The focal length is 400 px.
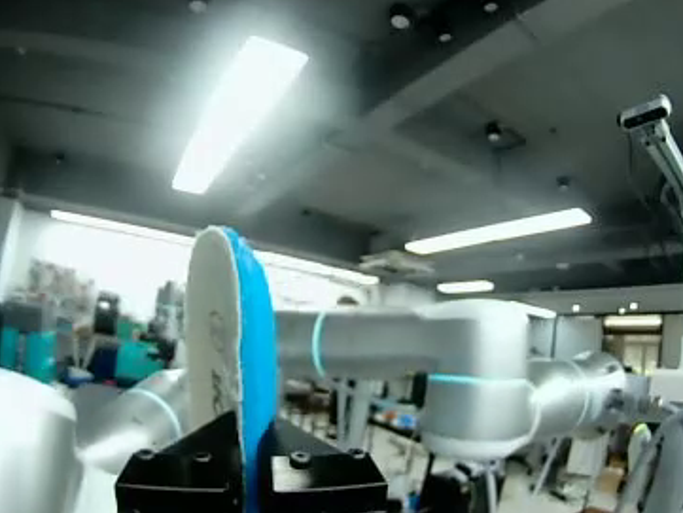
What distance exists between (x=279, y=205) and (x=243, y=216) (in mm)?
524

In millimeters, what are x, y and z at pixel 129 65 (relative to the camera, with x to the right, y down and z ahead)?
(-1498, -1475, 2440)

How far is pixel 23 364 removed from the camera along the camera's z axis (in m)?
1.408

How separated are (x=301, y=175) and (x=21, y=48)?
8.695 feet

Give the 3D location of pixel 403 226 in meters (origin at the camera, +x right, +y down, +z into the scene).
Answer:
(0.808, -0.385, 5.088)

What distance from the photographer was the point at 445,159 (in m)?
3.292

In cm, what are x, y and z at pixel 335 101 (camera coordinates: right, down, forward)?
(-0.3, -119.0, 293.2)

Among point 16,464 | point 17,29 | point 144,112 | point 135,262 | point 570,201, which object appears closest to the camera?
point 16,464

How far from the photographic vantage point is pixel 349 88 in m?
2.782

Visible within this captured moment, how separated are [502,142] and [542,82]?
0.849m

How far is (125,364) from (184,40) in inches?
98.81

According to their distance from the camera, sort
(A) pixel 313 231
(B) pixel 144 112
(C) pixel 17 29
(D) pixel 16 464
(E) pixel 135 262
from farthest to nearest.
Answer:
(A) pixel 313 231 > (E) pixel 135 262 > (B) pixel 144 112 > (C) pixel 17 29 > (D) pixel 16 464

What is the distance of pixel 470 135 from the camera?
10.368 ft

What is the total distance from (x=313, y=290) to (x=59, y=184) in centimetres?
366.8

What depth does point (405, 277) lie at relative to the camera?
19.716ft

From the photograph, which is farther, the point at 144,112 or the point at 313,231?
the point at 313,231

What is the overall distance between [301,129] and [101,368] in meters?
2.775

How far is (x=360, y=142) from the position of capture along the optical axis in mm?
3020

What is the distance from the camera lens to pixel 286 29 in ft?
7.451

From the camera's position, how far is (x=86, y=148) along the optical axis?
3.709 m

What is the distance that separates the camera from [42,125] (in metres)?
3.204

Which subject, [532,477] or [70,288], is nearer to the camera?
[532,477]

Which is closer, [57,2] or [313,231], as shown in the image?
[57,2]
